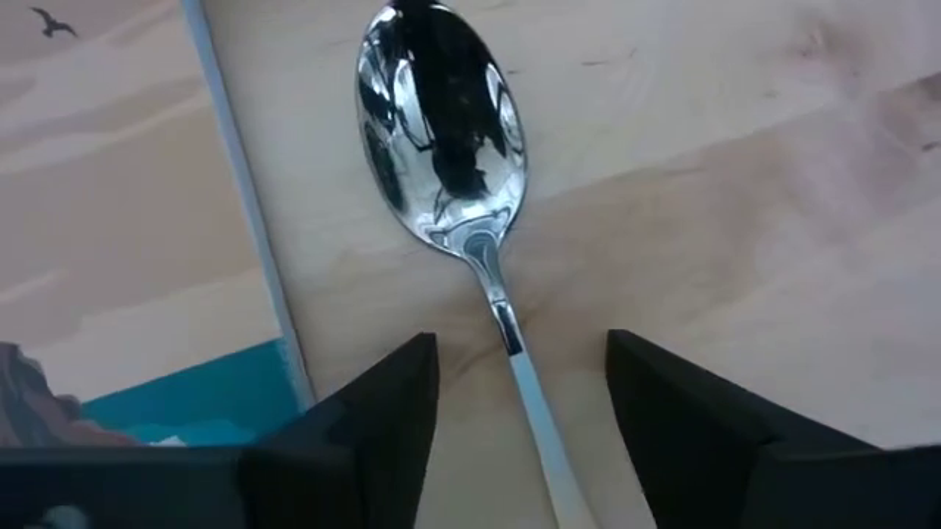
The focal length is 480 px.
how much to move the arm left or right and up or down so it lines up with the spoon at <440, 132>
1 inch to the left, then 2 inches up
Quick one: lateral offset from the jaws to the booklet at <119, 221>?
4 inches to the left
